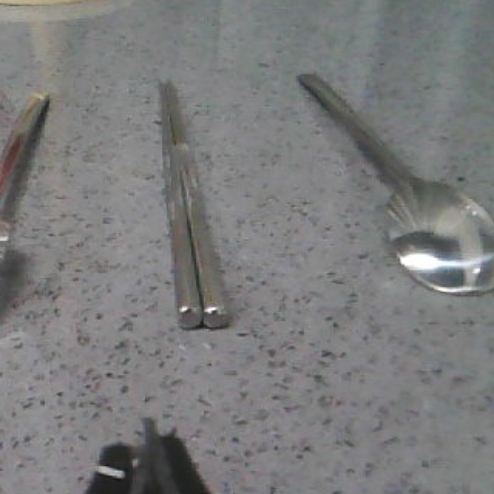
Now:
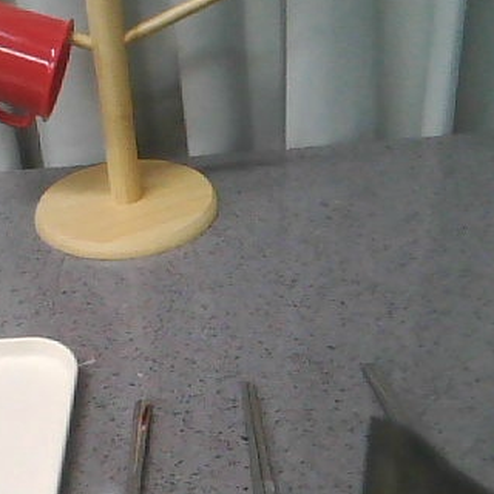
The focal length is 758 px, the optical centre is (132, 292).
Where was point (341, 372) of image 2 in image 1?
[274, 81]
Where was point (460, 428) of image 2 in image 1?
[407, 118]
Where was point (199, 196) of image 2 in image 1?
out of view
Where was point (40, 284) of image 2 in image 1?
out of view
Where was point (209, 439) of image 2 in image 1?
[115, 122]
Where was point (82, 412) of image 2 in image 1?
out of view
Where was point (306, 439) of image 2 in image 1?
[230, 123]
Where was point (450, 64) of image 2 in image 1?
out of view
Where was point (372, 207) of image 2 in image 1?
out of view
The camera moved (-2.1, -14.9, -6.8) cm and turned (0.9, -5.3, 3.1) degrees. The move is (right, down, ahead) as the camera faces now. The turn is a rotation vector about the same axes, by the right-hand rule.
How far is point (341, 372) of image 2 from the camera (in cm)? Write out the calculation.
Same point in image 1: (274, 81)
Lens distortion: small
With the camera's turn undone = (274, 81) rotated by (-0.9, 5.3, -3.1) degrees = (336, 80)
Disparity in y = 80 - 372 = -292 px
Pixels from centre = 80 - 292 = -212 px
Depth = (focal length * move down - pixels from centre * move ahead) / disparity = (758 * (-14.9) - (-212) * (-6.8)) / (-292) = (-11294.2 - 1441.6) / (-292) = -12735.8 / (-292) = 43.6 cm
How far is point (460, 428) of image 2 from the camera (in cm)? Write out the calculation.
Same point in image 1: (407, 118)
Lens distortion: small
With the camera's turn undone = (407, 118) rotated by (-0.9, 5.3, -3.1) degrees = (478, 107)
Disparity in y = 107 - 428 = -321 px
Pixels from centre = 107 - 292 = -185 px
Depth = (focal length * move down - pixels from centre * move ahead) / disparity = (758 * (-14.9) - (-185) * (-6.8)) / (-321) = (-11294.2 - 1258) / (-321) = -12552.2 / (-321) = 39.1 cm
